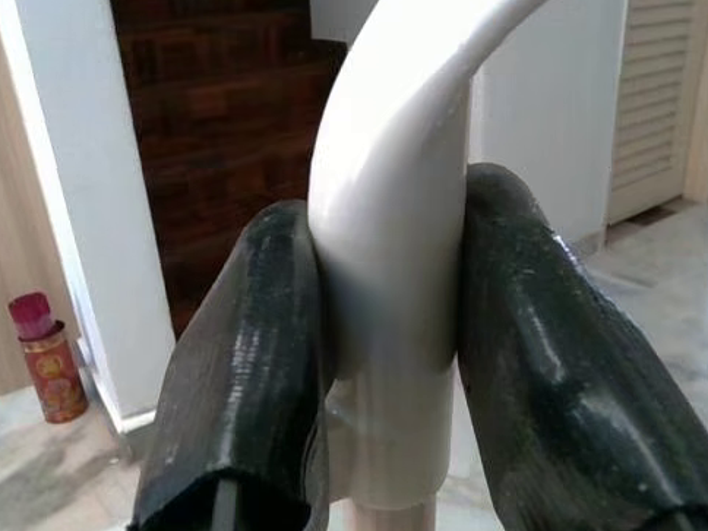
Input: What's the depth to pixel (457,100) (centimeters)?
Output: 6.6 cm
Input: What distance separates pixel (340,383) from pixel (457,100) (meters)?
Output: 0.045 m
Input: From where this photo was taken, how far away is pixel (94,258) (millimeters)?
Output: 1033 mm
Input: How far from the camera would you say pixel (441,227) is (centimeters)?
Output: 7.3 cm
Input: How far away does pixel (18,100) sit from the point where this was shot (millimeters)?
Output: 1220 mm
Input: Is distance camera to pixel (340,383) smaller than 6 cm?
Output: no
